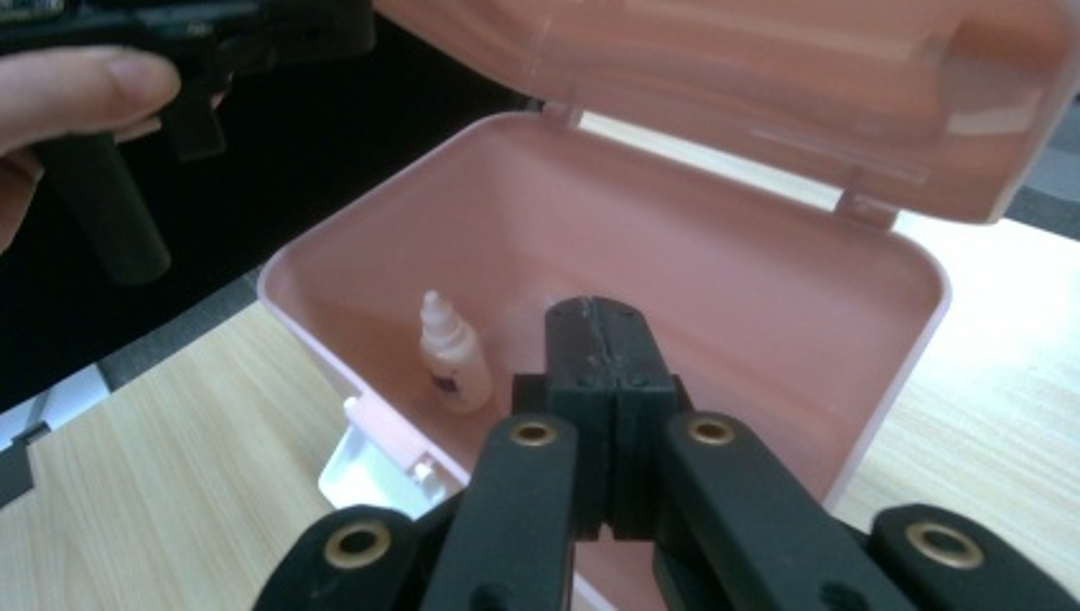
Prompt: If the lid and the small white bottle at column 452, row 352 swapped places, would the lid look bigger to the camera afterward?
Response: No.

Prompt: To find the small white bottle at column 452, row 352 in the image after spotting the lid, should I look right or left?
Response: Left.

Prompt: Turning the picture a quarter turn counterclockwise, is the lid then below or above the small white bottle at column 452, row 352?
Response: Above.

